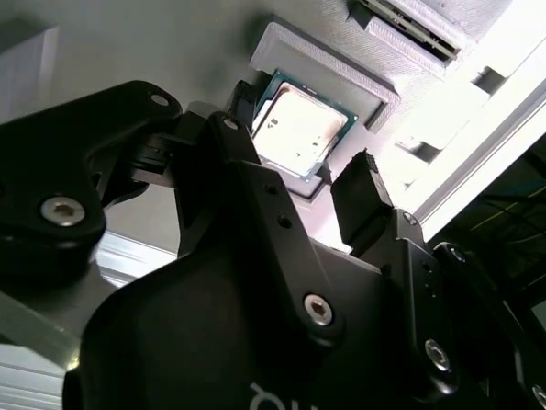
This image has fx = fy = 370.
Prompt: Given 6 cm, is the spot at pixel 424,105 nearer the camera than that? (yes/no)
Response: No

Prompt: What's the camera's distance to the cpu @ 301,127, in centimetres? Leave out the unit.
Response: 14.4

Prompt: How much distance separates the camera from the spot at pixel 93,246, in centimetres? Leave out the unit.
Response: 6.4

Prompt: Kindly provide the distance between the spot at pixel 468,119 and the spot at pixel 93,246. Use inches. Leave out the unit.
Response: 6.5

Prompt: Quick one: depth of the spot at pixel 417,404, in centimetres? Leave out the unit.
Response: 7.0

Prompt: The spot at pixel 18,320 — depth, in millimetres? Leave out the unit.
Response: 60

